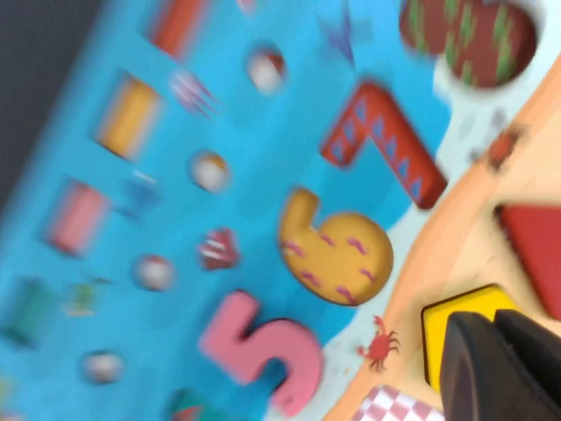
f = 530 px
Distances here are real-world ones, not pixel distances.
pixel x=285, y=345 ↔ pixel x=102, y=19 distance: 0.124 m
lens-to-pixel x=109, y=151 distance: 0.179 m
closer to viewer pixel x=424, y=264 vs pixel x=480, y=347: pixel x=480, y=347
pixel x=247, y=367 distance from viewpoint: 0.168 m
depth to pixel x=102, y=19: 0.181 m
depth reading for pixel x=285, y=345: 0.166 m
viewer distance to pixel x=94, y=257: 0.176 m
Euclidean distance pixel x=424, y=264 to pixel x=94, y=257: 0.106 m
